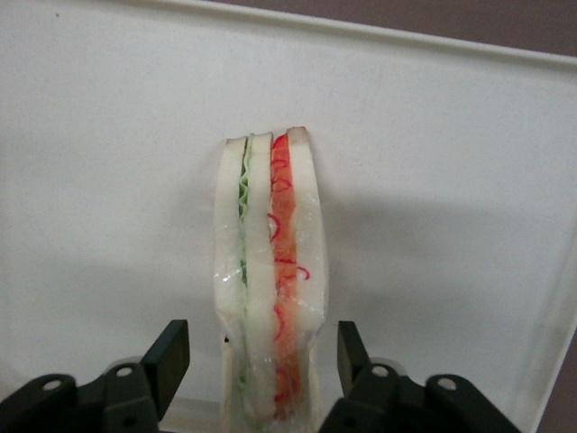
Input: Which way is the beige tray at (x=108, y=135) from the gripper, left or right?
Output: left
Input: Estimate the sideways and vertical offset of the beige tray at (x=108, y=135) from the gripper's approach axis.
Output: 9.4 centimetres left / 9.4 centimetres up
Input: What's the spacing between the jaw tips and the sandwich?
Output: 3.6 centimetres
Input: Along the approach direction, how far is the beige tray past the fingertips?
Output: 5.6 centimetres
